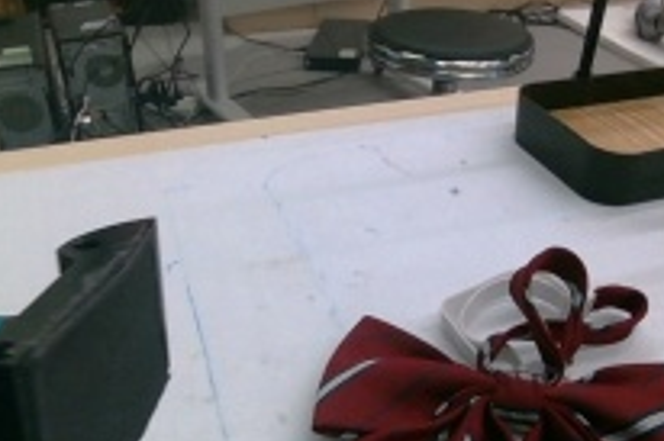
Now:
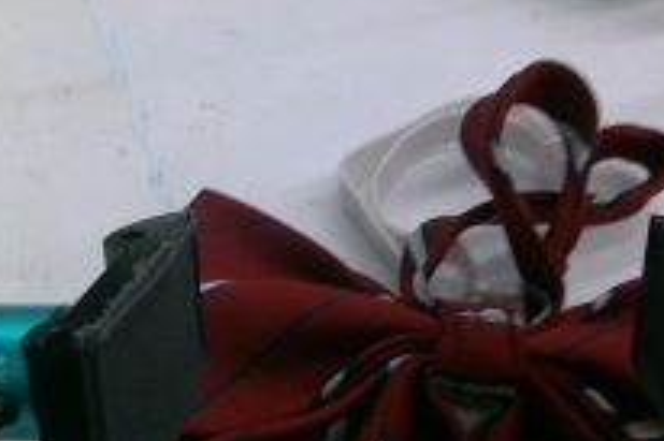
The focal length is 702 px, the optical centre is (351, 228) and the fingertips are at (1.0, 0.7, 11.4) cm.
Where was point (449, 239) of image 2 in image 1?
[502, 342]
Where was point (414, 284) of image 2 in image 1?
[483, 363]
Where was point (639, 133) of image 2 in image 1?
[623, 291]
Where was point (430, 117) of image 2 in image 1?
[493, 280]
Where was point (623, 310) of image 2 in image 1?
[602, 380]
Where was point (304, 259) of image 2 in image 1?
[421, 349]
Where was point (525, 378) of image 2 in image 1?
[544, 409]
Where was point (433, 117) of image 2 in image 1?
[495, 280]
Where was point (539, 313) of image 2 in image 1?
[552, 378]
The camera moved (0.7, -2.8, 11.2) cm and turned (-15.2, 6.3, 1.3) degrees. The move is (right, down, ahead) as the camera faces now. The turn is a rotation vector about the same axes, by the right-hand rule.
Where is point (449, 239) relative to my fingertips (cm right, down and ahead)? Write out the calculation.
In image 1: (502, 342)
Lens distortion: small
Corrected for the turn = (502, 342) rotated by (15.2, -6.3, -1.3) degrees = (422, 151)
Shift in y = 151 - 239 = -88 px
Pixels from centre = 151 - 228 = -77 px
Depth = (focal length * move down - pixels from centre * move ahead) / shift = (702 * (-2.8) - (-77) * 11.2) / (-88) = (-1965.6 - (-862.4)) / (-88) = -1103.2 / (-88) = 12.5 cm
Right of the camera = (x - centre x) * depth / focal length = (449 - 351) * 12.5 / 702 = 1.7 cm
Down from the camera = (y - centre y) * depth / focal length = (239 - 228) * 12.5 / 702 = 0.2 cm
Offset = (right, down, depth) - fingertips = (1.7, 0.2, 12.5) - (1.0, 0.7, 11.4) = (0.7, -0.5, 1.1) cm
Would the fingertips close on that exact spot? maybe
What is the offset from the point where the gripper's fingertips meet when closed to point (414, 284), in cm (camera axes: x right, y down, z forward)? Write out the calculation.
In image 1: (483, 363)
Lens distortion: small
Corrected for the turn = (483, 363) rotated by (15.2, -6.3, -1.3) degrees = (403, 172)
Shift in y = 172 - 284 = -112 px
Pixels from centre = 172 - 228 = -56 px
Depth = (focal length * move down - pixels from centre * move ahead) / shift = (702 * (-2.8) - (-56) * 11.2) / (-112) = (-1965.6 - (-627.2)) / (-112) = -1338.4 / (-112) = 12.0 cm
Right of the camera = (x - centre x) * depth / focal length = (414 - 351) * 12.0 / 702 = 1.1 cm
Down from the camera = (y - centre y) * depth / focal length = (284 - 228) * 12.0 / 702 = 1.0 cm
Offset = (right, down, depth) - fingertips = (1.1, 1.0, 12.0) - (1.0, 0.7, 11.4) = (0.1, 0.3, 0.6) cm
Would the fingertips close on that exact spot? maybe
